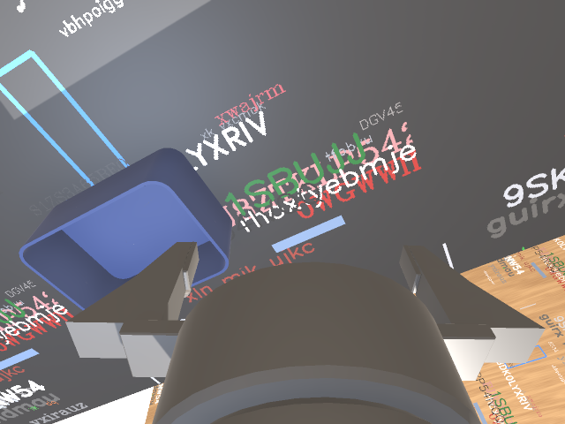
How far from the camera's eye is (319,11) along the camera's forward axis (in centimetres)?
25.7

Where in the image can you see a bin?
(129, 229)

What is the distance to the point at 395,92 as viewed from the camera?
0.291 m

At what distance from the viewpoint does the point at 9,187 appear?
1.044ft

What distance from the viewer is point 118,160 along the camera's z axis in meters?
0.310

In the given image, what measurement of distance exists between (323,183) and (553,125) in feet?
0.649

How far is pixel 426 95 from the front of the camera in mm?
294

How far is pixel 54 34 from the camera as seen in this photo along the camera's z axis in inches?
10.06

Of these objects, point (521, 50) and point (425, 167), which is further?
point (425, 167)

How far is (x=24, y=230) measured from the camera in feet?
1.126

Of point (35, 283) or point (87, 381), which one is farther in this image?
point (87, 381)

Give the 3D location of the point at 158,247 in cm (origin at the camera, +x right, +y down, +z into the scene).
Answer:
(-11.9, 3.4, 36.0)

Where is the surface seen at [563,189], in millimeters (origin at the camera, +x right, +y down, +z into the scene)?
(264, -21, 353)

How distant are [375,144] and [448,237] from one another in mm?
135

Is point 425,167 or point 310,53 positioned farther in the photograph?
point 425,167

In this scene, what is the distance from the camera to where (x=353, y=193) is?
34.1 centimetres

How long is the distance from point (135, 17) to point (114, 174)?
12.5cm

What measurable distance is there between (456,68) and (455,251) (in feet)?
0.618
